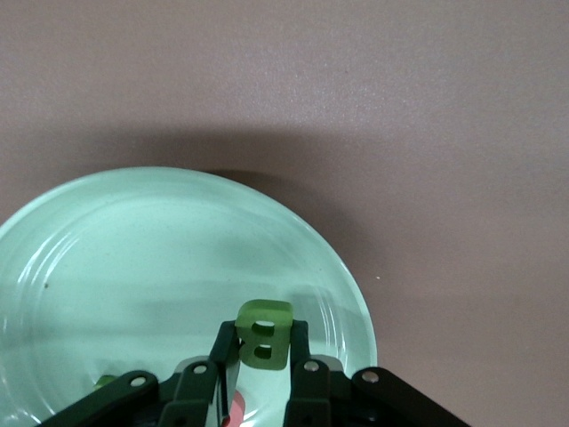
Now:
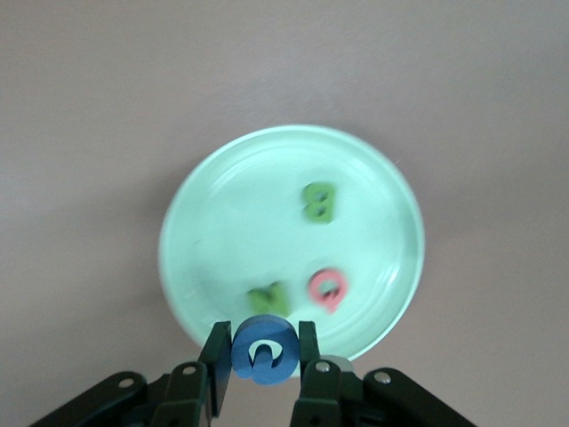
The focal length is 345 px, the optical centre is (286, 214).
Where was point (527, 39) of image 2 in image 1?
out of view
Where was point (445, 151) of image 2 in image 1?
[448, 291]
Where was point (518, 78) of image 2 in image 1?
out of view
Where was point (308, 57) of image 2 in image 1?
[298, 82]
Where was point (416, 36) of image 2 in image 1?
[471, 114]
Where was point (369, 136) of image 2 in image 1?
[347, 230]
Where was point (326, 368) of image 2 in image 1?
on the gripper
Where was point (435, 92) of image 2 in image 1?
[466, 205]
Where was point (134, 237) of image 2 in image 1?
out of view
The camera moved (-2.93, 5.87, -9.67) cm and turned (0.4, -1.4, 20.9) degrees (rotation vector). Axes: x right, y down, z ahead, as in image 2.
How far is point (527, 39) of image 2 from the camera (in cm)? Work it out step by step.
In image 1: out of view, so can't triangulate
Depth ~ 26.1 cm
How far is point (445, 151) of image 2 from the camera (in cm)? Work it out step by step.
In image 1: (448, 291)
Lens distortion: small
Without the rotation = (448, 291) rotated by (-0.4, 1.4, -20.9) degrees = (476, 229)
Disparity in y = 229 - 151 = 78 px
Pixels from centre = 229 - 214 = 15 px
Depth = (focal length * move down - pixels from centre * move ahead) / disparity = (345 * 5.87 - 15 * (-9.67)) / 78 = (2025.15 - (-145.05)) / 78 = 2170.2 / 78 = 27.8 cm
